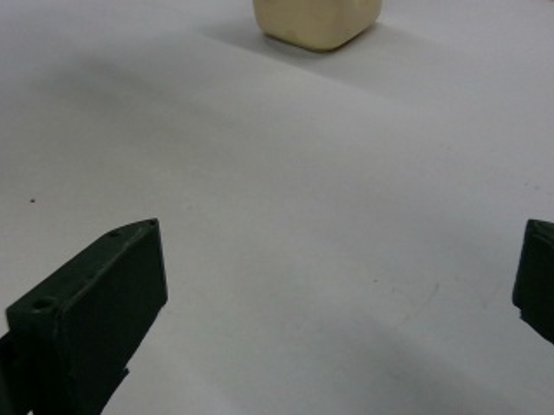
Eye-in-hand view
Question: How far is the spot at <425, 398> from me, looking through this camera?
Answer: approximately 119 mm

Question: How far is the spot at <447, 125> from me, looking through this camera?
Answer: approximately 209 mm

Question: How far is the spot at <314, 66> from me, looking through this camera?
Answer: approximately 266 mm

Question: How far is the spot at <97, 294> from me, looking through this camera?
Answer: approximately 68 mm

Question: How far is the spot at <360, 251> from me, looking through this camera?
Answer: approximately 160 mm

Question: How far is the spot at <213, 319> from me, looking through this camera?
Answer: approximately 147 mm

